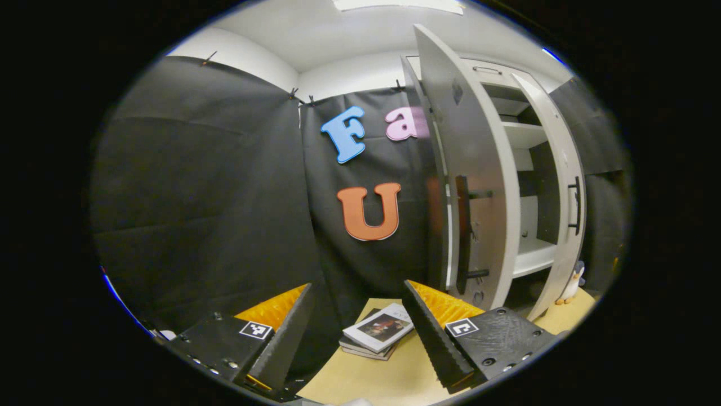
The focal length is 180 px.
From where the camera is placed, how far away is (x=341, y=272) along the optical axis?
0.965m

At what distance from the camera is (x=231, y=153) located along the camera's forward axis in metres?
0.508

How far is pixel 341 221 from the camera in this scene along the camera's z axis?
3.119 feet

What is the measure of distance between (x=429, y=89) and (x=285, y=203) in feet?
2.345

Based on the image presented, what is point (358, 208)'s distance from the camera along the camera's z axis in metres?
0.921

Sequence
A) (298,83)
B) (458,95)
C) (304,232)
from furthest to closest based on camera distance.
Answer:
(298,83) > (304,232) > (458,95)

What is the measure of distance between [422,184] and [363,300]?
819 mm

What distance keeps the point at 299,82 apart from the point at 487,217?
6.195ft

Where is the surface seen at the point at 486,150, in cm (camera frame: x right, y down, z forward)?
(12.8, -6.3, 14.0)

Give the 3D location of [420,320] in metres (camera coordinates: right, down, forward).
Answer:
(0.041, 0.088, 0.093)

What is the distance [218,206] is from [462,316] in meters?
0.664

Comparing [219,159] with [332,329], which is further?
[332,329]

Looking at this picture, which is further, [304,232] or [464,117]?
[304,232]

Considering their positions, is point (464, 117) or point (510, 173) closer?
point (510, 173)

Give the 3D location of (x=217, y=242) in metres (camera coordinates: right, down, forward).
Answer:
(-0.471, 0.139, 0.447)

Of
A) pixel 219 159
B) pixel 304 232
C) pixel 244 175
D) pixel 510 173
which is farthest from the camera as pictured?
pixel 304 232

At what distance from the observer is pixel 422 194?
0.838 metres

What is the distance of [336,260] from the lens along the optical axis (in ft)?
3.175

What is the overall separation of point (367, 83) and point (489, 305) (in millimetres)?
1522

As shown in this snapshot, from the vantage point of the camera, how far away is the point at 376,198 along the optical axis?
0.905m

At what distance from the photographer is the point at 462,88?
14.0 cm

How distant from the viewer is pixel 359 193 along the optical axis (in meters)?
0.917

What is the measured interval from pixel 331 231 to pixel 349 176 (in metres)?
0.348
